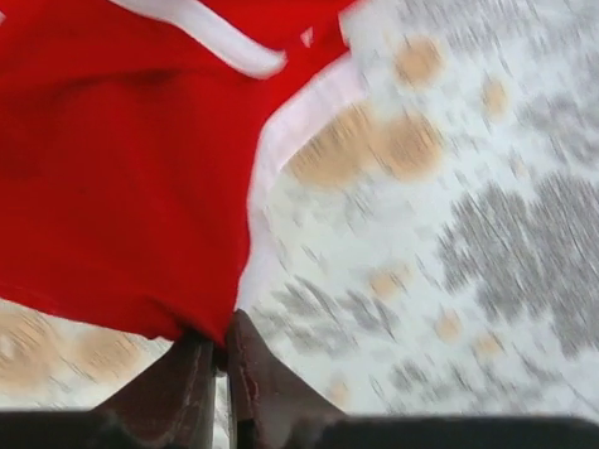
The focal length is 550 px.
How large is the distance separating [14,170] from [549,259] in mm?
271

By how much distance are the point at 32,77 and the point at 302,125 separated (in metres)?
0.11

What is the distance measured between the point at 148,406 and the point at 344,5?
0.19 m

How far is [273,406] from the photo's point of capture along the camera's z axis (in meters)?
0.08

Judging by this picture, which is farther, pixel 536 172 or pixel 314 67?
pixel 536 172

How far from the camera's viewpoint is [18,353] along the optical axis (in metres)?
0.23

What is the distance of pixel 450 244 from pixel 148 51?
0.594 ft

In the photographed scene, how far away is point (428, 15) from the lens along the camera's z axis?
26.6 centimetres

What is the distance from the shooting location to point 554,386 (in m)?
0.33

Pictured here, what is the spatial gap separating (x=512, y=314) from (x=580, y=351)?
0.06m

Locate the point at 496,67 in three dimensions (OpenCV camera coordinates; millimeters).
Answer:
(93, -75, 282)

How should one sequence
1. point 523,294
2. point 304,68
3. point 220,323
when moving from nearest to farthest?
point 220,323 < point 304,68 < point 523,294

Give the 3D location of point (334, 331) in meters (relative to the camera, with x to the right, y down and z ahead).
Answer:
(0.017, 0.054, 0.277)

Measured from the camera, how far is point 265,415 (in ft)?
0.25

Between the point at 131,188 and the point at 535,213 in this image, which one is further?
the point at 535,213

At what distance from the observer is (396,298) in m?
0.28

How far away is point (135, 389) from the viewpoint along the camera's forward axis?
85 millimetres

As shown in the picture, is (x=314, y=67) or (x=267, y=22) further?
(x=314, y=67)

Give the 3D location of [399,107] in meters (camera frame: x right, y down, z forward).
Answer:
(0.045, -0.054, 0.268)

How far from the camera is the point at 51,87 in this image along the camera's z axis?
165 mm

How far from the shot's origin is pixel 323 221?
0.27 metres

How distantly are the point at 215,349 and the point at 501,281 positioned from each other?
0.734 feet

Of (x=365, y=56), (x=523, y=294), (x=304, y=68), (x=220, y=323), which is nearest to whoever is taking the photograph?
(x=220, y=323)
